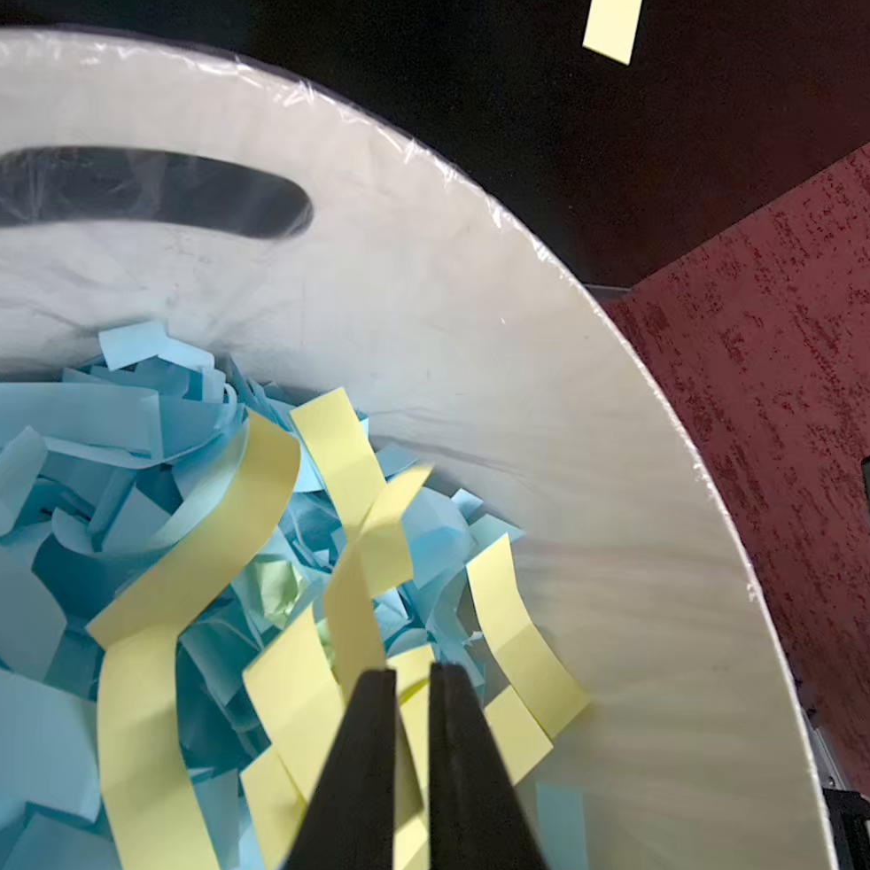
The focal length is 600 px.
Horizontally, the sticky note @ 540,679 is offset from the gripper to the right.
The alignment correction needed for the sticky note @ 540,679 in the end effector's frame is 1.8 inches right and 4.1 inches down.
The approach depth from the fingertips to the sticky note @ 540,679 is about 3.1 inches.
